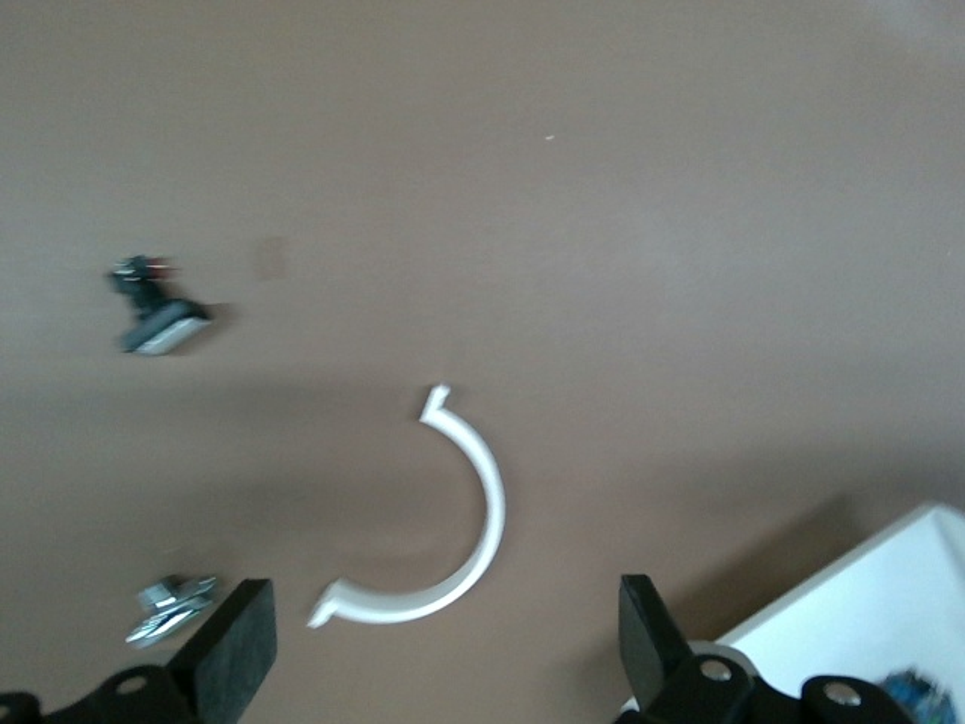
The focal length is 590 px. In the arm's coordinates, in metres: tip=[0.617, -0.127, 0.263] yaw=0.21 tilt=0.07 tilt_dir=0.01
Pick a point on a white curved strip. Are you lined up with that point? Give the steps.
White curved strip: pixel (350, 602)
Spot straight below the gripper: (448, 421)
Offset right in the image ≈ -0.075 m
Offset up in the image ≈ -0.129 m
Image right, in the arm's axes = (cos(yaw), sin(yaw)) = (cos(0.21), sin(0.21)) = (0.978, 0.208)
Image up, in the arm's axes = (-sin(yaw), cos(yaw)) = (-0.208, 0.978)
Move = offset right × image right + offset up × image up = -0.075 × (0.978, 0.208) + (-0.129) × (-0.208, 0.978) = (-0.047, -0.142) m
Goal = tip + move = (0.617, -0.127) + (-0.047, -0.142) = (0.570, -0.269) m
Length of the move = √((-0.047)² + (-0.142)²) = 0.150 m
Lined up (within 0.02 m)? 0.150 ≥ 0.02, so no
